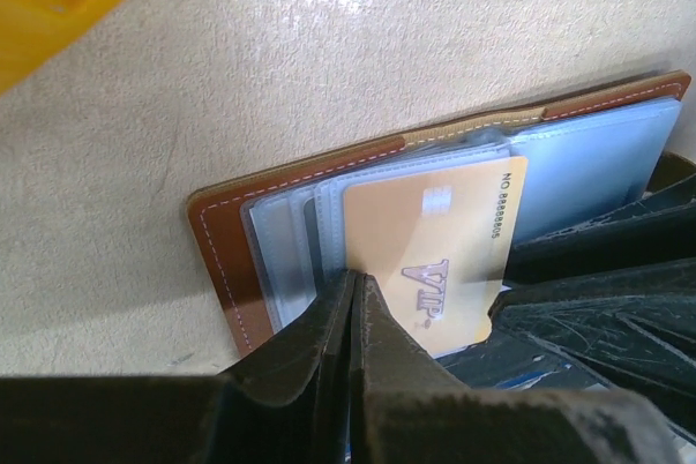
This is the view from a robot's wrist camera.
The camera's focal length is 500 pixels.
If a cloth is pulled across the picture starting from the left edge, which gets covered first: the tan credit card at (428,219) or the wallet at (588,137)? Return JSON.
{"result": "the tan credit card"}

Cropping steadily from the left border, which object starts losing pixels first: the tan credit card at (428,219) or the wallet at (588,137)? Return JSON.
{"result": "the tan credit card"}

